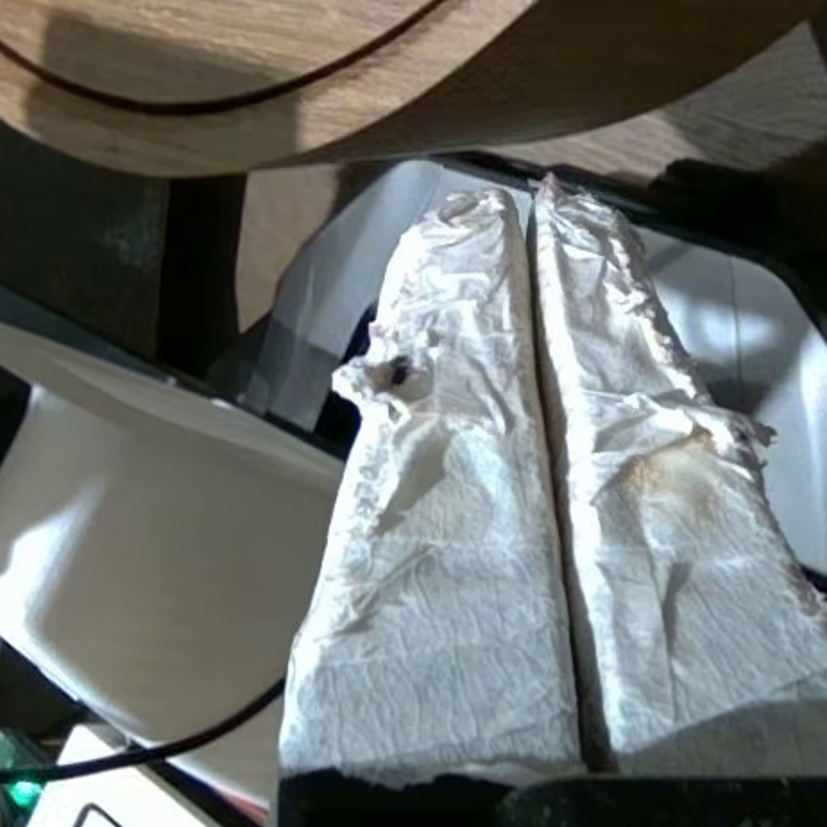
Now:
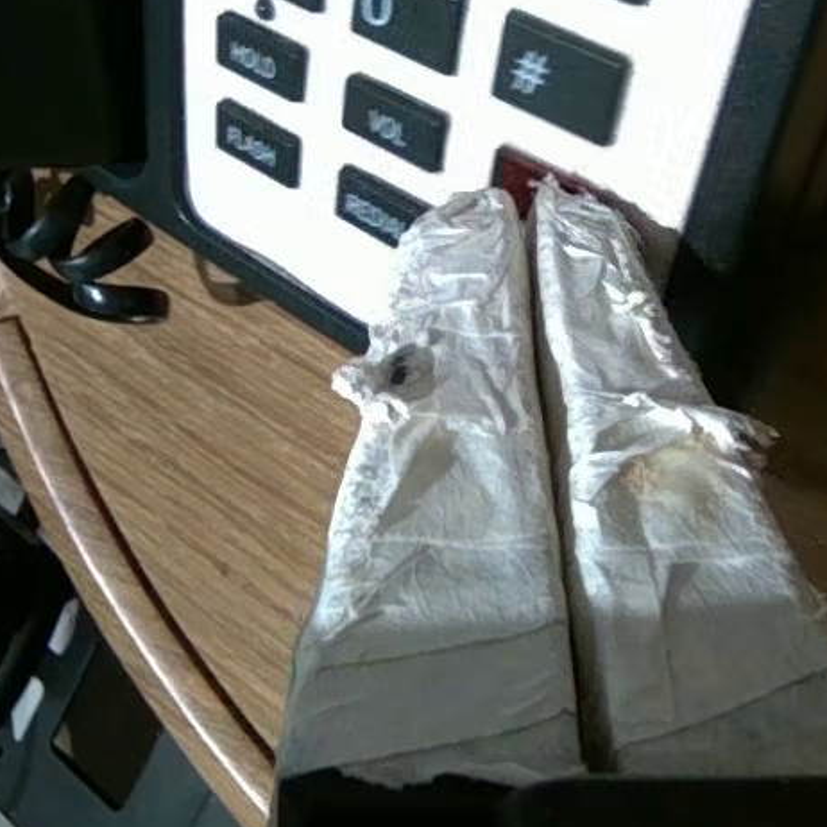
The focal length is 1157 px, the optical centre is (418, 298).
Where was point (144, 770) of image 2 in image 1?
[8, 425]
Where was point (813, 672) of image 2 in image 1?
on the gripper
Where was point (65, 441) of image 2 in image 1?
out of view
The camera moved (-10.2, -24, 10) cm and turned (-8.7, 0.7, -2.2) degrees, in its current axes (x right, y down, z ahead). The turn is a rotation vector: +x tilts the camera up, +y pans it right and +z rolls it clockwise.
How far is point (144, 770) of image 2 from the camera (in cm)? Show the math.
Same point in image 1: (8, 425)
Lens distortion: small
With the camera's turn undone = (8, 425) rotated by (8.7, -0.7, 2.2) degrees = (-8, 233)
Parallax in y = 233 - 770 = -537 px
Pixels from centre = 233 - 298 = -65 px
Depth = (focal length × move down - pixels from centre × move ahead) / parallax = (1157 × (-24) - (-65) × 10) / (-537) = (-27768 - (-650)) / (-537) = -27118 / (-537) = 50.5 cm
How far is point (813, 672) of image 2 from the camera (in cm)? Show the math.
Same point in image 1: it moves with the camera, so can't triangulate
Depth by eye ≈ 7.7 cm
